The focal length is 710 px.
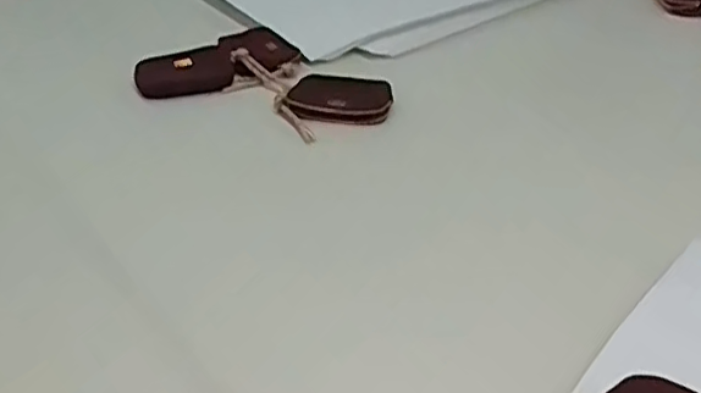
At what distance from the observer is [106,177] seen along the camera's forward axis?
813mm

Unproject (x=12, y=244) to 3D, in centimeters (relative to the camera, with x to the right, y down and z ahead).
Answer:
(-40.4, 5.8, 85.3)

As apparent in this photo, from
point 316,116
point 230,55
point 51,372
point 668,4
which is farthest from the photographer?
point 668,4

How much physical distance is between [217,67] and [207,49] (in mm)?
45

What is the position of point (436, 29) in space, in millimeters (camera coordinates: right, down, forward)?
(119, -230, 983)

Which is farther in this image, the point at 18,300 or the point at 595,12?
the point at 595,12

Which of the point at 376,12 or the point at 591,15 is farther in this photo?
the point at 376,12

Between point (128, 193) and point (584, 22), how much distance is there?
2.220 feet

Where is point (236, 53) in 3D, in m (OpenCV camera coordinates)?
(-0.138, -0.173, 0.860)

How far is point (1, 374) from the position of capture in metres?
0.945

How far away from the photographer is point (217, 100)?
2.715 feet

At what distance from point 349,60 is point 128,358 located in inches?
19.51

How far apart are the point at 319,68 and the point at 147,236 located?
29.1 centimetres

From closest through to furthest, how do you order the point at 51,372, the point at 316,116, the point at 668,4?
the point at 316,116 → the point at 51,372 → the point at 668,4

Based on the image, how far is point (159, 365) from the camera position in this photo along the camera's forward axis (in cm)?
95.0

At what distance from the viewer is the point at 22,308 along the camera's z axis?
904 millimetres

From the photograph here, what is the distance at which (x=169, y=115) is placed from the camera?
827mm

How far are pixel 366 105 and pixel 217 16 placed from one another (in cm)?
40.9

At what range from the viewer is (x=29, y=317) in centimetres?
91.8

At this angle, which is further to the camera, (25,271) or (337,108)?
(25,271)

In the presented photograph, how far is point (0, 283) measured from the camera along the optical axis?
858mm

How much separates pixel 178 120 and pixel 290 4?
0.397 meters

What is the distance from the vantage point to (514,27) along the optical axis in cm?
100.2
